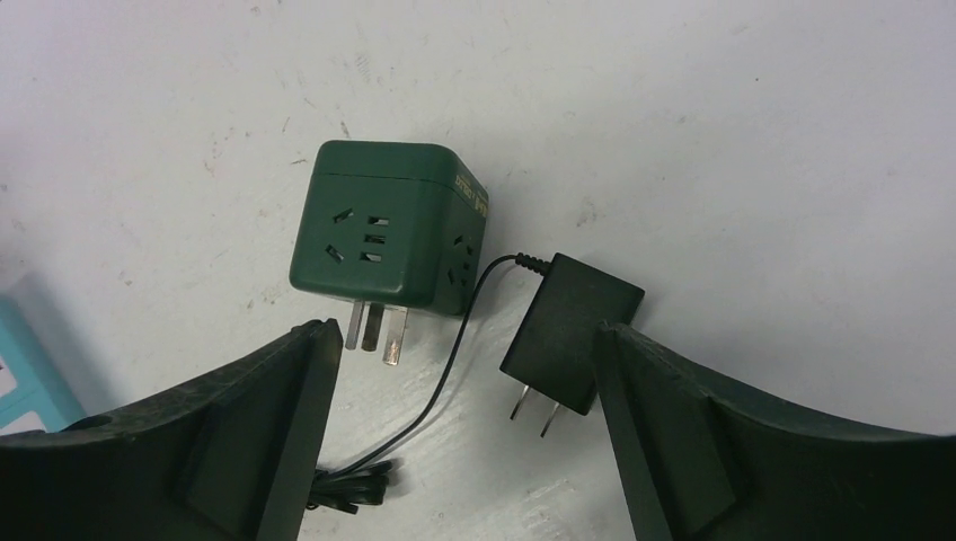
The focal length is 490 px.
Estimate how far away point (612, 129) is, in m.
0.209
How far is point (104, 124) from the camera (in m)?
0.306
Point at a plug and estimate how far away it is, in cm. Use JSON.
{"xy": [387, 253], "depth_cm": 16.4}
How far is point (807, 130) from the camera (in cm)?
18.6
